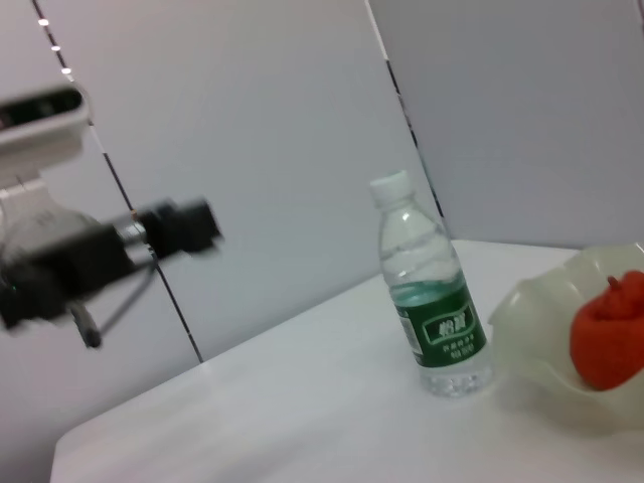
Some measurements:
From the surface at (194, 280), how far is the surface at (212, 99)? (in centimeters)
Answer:
~24.2 cm
Taking depth into account, what's the distance between the surface at (377, 82) and the surface at (309, 196)? (in centimeters)
Answer:
~19.0 cm
How far is it from the surface at (19, 397) over to the surface at (292, 464)? (in centimeters)
Answer:
~44.8 cm
The surface at (292, 464) or the surface at (309, 196): which one is farther away from the camera?
Answer:
the surface at (309, 196)
How far from the camera would you say the surface at (377, 82) is? (in centimeters)
Answer:
~86.8 cm
Tell me the distance from the viewpoint to the surface at (452, 434). (in centimeters)
Answer:
~43.8 cm
